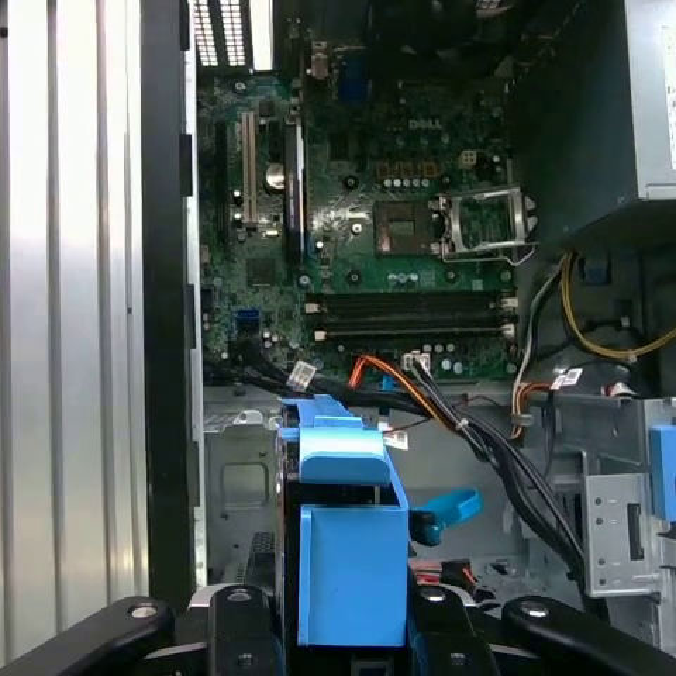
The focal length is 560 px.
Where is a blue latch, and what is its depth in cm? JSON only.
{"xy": [459, 506], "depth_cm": 25.8}
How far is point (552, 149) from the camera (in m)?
0.38
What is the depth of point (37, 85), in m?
0.45
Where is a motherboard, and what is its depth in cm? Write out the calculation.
Pixel: (331, 175)
Endpoints: (354, 46), (359, 352)
Size in the image = √((359 - 354)² + (352 - 46)²) = 306 px
Real size ≈ 22.3 cm
Distance = focal length · real size / size in the image = 560 · 22.3 / 306 = 40.8 cm
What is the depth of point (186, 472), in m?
0.26
